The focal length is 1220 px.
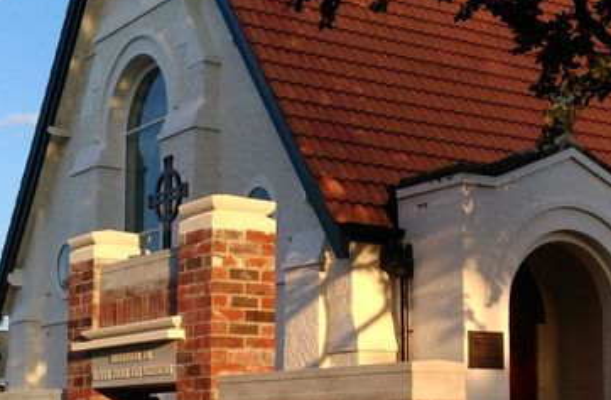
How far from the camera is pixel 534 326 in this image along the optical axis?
588 inches

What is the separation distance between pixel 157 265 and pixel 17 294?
11.3 m

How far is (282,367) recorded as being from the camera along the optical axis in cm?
1369

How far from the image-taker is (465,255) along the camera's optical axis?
12367mm

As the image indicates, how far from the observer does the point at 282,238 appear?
13929 millimetres

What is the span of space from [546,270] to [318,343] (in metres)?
3.59

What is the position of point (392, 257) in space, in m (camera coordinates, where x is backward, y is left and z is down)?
(-12.84, -0.91, 0.60)

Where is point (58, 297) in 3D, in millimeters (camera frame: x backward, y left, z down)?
(-18616, 3706, 1482)

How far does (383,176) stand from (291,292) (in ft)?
5.39

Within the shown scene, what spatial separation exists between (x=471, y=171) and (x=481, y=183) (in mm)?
161

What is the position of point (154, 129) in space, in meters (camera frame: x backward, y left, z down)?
(-17.41, 2.10, -0.98)

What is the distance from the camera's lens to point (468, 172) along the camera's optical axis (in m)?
12.5

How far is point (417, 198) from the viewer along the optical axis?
12917 mm

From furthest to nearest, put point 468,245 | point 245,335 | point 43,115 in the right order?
point 43,115
point 468,245
point 245,335

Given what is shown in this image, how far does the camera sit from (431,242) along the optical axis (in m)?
12.7

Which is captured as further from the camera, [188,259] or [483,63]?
[483,63]

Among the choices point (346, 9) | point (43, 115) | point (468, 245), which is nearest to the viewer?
point (468, 245)

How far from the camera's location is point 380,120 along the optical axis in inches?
563

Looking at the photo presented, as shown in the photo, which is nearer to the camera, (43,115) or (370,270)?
(370,270)

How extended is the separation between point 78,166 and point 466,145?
6.28m

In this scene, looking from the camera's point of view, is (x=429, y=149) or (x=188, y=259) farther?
(x=429, y=149)

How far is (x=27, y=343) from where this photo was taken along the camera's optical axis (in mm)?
19112

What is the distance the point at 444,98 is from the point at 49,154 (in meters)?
6.99
